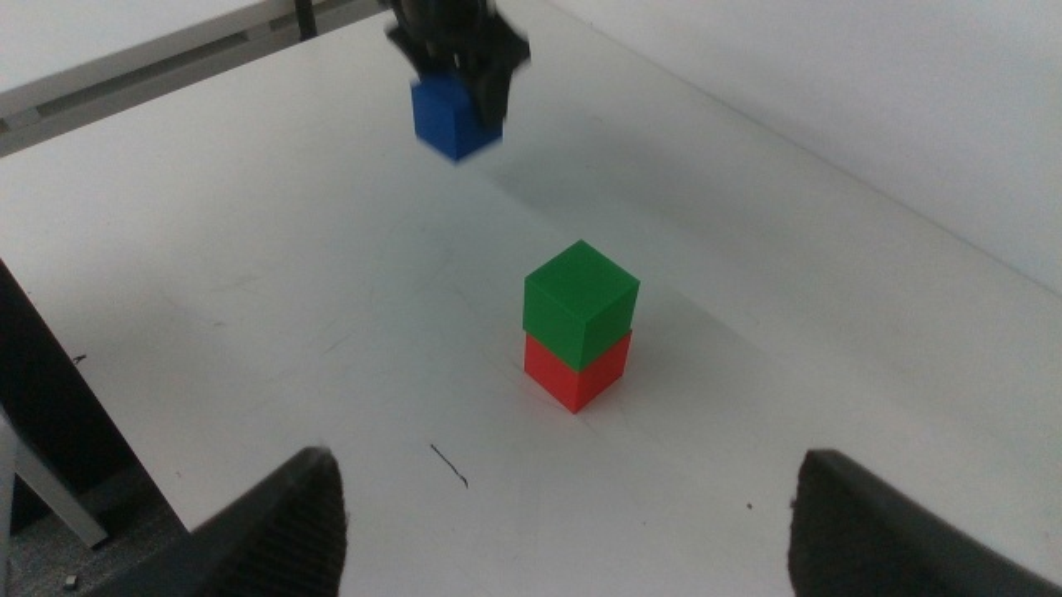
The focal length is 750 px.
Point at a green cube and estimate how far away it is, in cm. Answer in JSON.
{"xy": [581, 291], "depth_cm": 45.0}
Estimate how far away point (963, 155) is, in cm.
62.6
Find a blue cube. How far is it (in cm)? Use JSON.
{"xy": [452, 131], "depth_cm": 56.9}
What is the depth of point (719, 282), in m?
0.609
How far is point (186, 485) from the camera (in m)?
0.472
